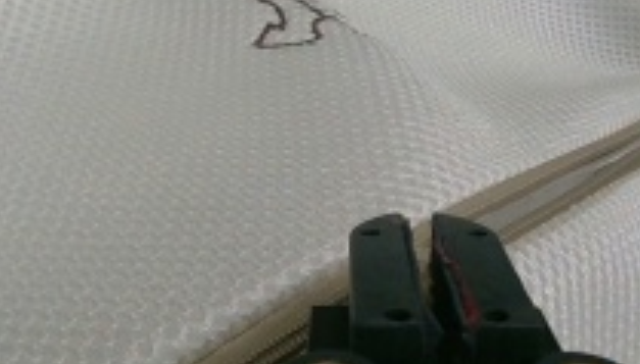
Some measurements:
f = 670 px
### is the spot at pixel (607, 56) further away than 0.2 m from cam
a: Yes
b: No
a

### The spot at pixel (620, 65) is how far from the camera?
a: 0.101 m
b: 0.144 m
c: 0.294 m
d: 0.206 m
c

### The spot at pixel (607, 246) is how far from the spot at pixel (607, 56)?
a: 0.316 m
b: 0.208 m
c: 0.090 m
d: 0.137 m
d

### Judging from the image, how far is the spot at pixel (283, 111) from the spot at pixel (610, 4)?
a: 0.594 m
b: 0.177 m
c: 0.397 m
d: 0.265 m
b

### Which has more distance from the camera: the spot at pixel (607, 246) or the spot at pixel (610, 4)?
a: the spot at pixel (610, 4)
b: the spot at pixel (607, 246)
a

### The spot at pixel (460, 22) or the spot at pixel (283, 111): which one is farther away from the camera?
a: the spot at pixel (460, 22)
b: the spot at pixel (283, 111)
a

